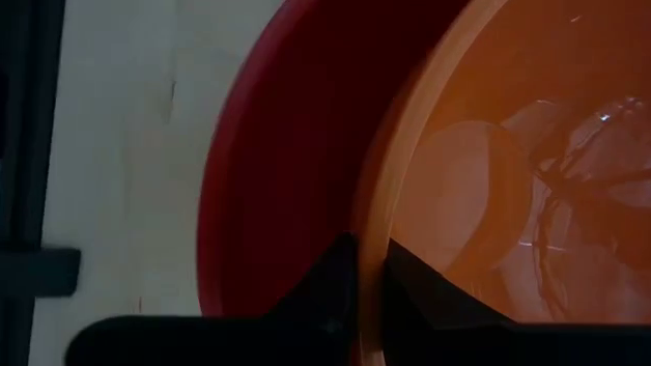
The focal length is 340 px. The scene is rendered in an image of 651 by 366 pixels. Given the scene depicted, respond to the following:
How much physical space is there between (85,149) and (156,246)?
0.221ft

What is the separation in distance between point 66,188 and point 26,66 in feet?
0.218

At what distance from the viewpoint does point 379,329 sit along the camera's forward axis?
83mm

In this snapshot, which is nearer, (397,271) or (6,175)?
(397,271)

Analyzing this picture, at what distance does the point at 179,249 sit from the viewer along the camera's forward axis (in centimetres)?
20.7

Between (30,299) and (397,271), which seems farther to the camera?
(30,299)

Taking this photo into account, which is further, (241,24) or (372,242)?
(241,24)

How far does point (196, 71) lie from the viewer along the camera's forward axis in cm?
20.0

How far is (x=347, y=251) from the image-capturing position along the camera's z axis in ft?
0.280

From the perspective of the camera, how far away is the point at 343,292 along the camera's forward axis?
64mm

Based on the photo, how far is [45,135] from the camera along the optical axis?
18.4 centimetres

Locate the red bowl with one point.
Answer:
(296, 153)

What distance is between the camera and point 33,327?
19.0 cm

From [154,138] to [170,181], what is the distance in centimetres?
2.7

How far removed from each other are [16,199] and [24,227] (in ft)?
0.052

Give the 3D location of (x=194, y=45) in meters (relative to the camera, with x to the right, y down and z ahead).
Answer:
(-0.077, -0.081, 0.198)

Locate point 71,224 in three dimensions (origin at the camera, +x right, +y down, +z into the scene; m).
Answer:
(-0.145, 0.024, 0.190)

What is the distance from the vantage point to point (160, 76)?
19.5 cm
